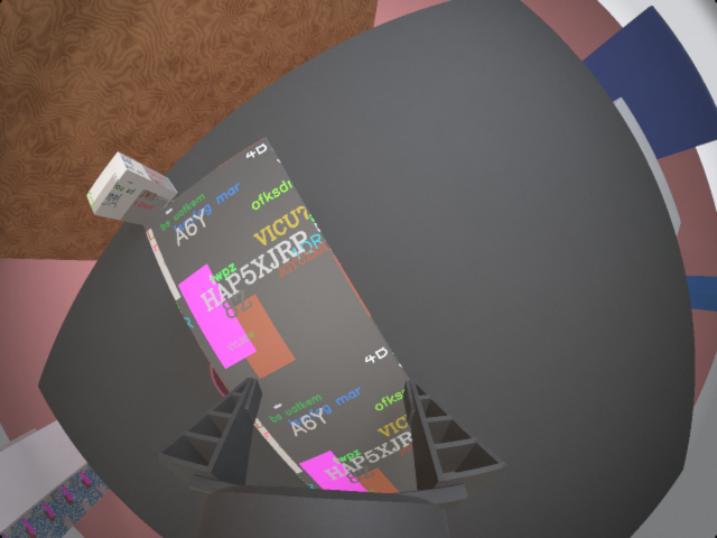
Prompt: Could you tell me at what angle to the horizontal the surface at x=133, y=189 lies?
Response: 90 degrees

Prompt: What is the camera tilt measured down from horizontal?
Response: 87 degrees

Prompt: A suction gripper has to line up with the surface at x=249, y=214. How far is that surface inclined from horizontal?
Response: 0 degrees

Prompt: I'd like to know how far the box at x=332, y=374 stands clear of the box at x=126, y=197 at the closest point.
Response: 73 millimeters

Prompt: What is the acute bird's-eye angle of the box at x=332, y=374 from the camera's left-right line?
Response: 59 degrees

